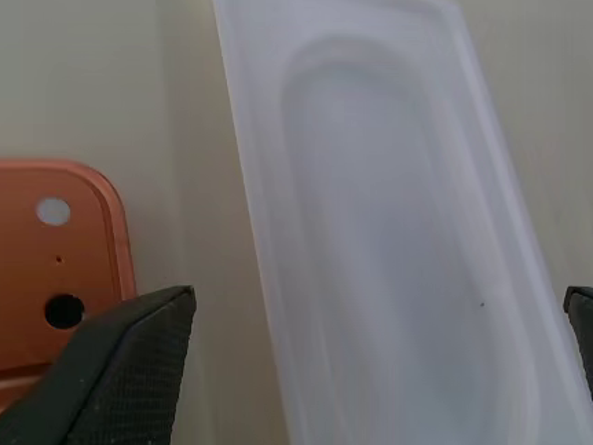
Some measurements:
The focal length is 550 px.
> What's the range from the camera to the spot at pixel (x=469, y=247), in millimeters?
I'd say 169 millimeters.
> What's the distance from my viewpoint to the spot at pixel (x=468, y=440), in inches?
5.6 inches.
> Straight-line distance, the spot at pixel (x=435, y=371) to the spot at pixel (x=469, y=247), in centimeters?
approx 4.3 centimeters
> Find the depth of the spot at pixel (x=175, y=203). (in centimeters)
It's about 13.5 centimeters away.
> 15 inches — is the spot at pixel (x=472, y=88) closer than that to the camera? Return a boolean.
true
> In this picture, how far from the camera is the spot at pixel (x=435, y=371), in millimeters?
148 millimeters from the camera.
